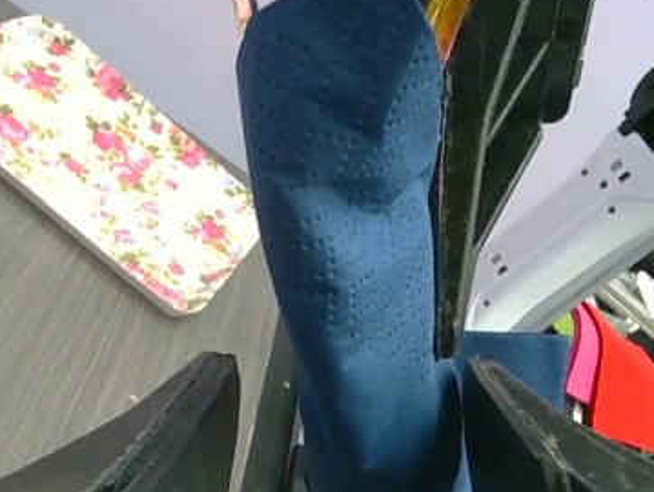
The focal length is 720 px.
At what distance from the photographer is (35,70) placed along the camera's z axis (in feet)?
2.18

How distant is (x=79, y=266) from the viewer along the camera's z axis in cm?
55.2

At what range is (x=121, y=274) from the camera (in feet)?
1.87

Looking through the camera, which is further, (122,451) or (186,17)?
(186,17)

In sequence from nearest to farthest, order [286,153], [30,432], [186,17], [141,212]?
[286,153] < [30,432] < [141,212] < [186,17]

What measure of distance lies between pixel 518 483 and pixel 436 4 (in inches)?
3.14

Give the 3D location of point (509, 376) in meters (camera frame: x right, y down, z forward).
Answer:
(0.033, 0.023, 0.126)

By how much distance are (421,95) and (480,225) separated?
0.07 meters

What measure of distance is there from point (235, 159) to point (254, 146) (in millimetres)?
745

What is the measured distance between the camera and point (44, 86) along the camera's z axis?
25.87 inches

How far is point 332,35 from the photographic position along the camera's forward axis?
8.4cm

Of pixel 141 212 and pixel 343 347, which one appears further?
pixel 141 212

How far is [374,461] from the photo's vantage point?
115 mm

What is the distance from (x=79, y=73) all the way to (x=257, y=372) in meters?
0.34

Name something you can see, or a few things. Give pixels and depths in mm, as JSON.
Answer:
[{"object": "napkin", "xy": [347, 206], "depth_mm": 95}]

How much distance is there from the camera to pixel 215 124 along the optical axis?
805 millimetres

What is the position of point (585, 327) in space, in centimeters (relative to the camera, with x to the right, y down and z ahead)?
(36.4, 11.4, 98.3)

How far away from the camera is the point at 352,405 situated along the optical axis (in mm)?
108
